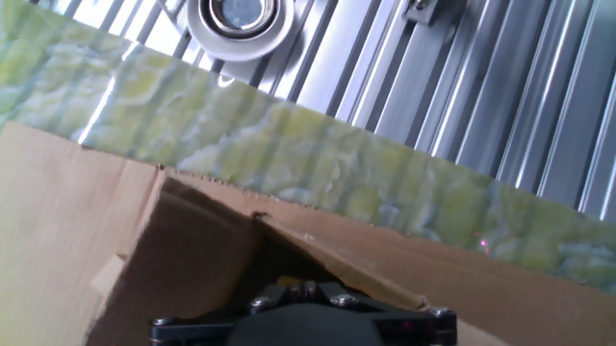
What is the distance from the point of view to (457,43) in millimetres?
414

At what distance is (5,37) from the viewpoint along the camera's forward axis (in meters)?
0.413

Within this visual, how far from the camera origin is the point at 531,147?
39.6 centimetres

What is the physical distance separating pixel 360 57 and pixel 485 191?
16.8 cm

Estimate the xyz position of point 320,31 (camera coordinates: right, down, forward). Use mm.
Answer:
(9, -132, 417)

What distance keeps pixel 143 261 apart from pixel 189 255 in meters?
0.022

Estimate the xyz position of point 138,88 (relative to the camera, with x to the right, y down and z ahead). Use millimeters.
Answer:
(-160, -74, 403)

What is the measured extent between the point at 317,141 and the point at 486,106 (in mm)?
160

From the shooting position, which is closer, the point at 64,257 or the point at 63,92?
the point at 64,257

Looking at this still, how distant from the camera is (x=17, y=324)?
35.6 cm

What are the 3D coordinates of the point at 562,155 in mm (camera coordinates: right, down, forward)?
(227, -12, 394)

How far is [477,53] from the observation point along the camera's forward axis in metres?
0.413

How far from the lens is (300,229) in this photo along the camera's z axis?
372 millimetres

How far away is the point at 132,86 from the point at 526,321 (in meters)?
0.399

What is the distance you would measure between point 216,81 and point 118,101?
3.54 inches

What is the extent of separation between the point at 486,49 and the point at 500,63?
0.061 feet

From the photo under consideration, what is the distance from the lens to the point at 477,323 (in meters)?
0.358

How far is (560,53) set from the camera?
41.2cm

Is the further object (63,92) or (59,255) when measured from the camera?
(63,92)

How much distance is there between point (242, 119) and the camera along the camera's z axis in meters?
0.397
